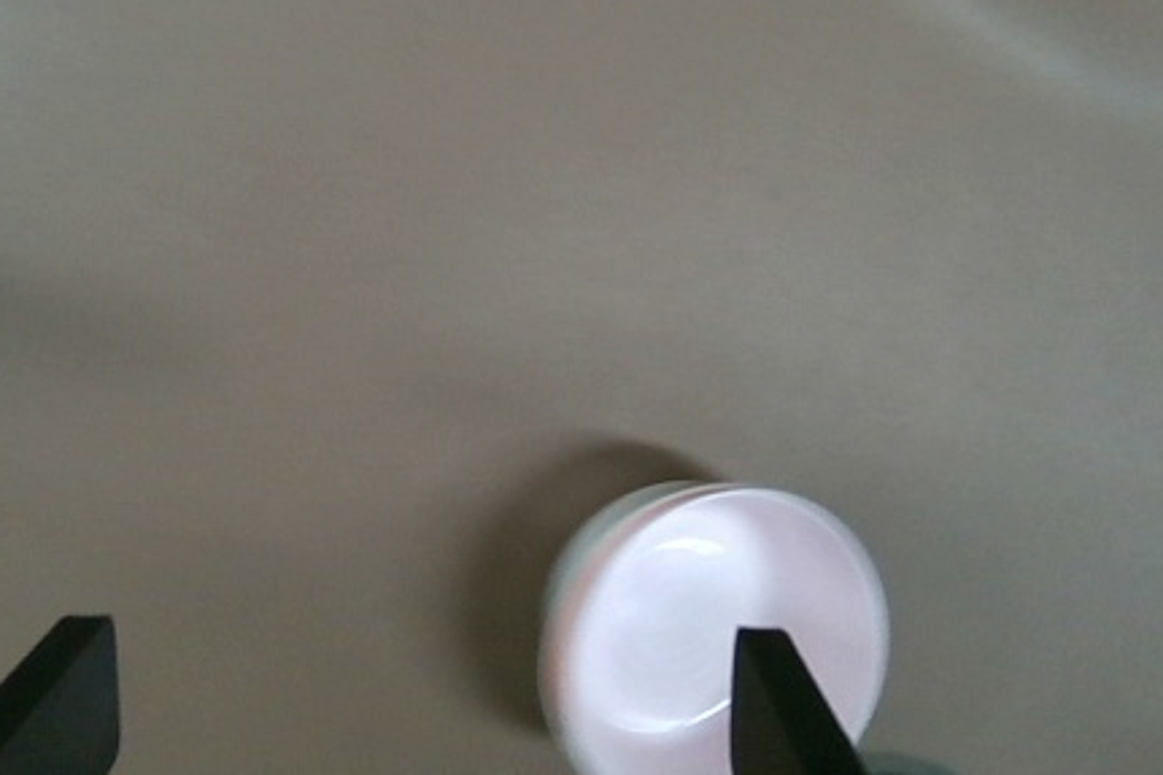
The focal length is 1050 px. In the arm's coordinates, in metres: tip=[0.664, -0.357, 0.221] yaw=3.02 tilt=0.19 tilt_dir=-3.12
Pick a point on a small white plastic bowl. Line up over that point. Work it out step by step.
Small white plastic bowl: pixel (678, 568)
Where the gripper would land: (355, 435)
Offset right in the image ≈ 0.106 m
Offset up in the image ≈ -0.045 m
Image right, in the arm's axes = (cos(yaw), sin(yaw)) = (cos(3.02), sin(3.02)) = (-0.993, 0.121)
Image up, in the arm's axes = (-sin(yaw), cos(yaw)) = (-0.121, -0.993)
Move = offset right · image right + offset up · image up = 0.106 · (-0.993, 0.121) + (-0.045) · (-0.121, -0.993) = (-0.100, 0.058) m
New position = tip + move = (0.664, -0.357) + (-0.100, 0.058) = (0.564, -0.299) m
Distance to move = √((-0.100)² + 0.058²) = 0.116 m
Lined up to begin with (within 0.02 m)? 0.116 ≥ 0.02, so no
